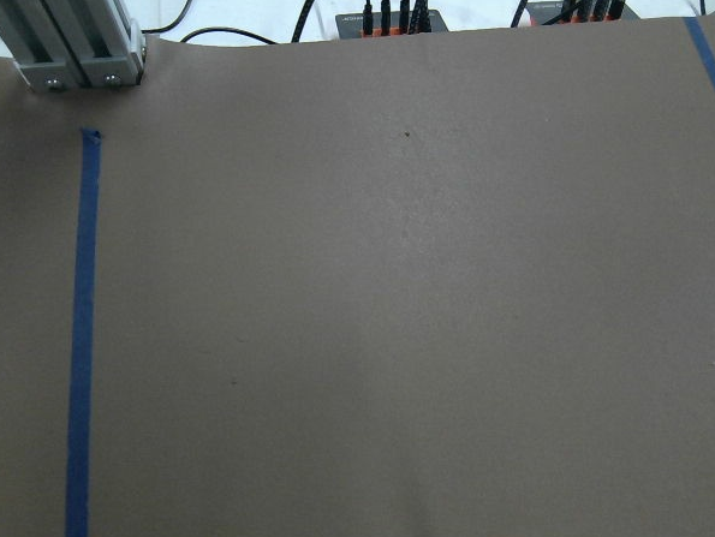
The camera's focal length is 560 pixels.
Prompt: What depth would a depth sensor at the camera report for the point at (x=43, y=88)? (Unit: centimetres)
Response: roughly 33 cm

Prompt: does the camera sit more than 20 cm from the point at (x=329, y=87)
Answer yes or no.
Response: yes

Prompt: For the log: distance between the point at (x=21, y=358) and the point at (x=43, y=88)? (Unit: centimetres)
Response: roughly 16 cm

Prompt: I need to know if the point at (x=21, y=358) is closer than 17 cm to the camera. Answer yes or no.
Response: no

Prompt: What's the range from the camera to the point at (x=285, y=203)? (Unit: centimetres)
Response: roughly 32 cm

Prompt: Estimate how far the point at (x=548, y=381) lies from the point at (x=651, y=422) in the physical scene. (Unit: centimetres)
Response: roughly 5 cm

